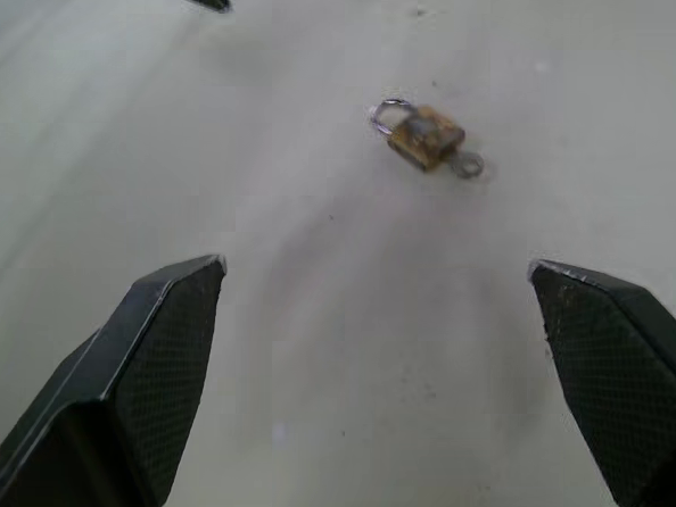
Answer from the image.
Estimate the true distance between the spot at pixel [116, 483] and the spot at pixel [415, 100].
(A) 0.57 m (B) 0.32 m (C) 1.04 m (D) 0.18 m
=> (D)
distance camera the spot at pixel [170, 288]
(A) 0.07 m (B) 0.23 m (C) 0.13 m
=> (A)
Need depth of the spot at pixel [446, 314] from the camera.
(A) 0.24 m (B) 0.14 m
=> (B)
Checking: how far is the spot at pixel [487, 496] from my camera right now?
(A) 0.09 m (B) 0.06 m
=> (A)
Tell me the distance from the viewpoint to the spot at pixel [116, 483].
(A) 0.06 m (B) 0.04 m
=> (A)
